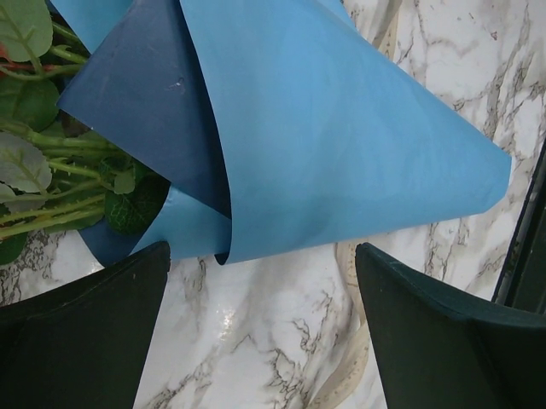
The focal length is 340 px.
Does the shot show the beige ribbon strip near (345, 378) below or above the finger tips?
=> below
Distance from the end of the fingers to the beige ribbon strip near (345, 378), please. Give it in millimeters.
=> 180
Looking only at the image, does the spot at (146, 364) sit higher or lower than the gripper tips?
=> lower
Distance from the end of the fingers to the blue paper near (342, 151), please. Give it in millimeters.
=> 59
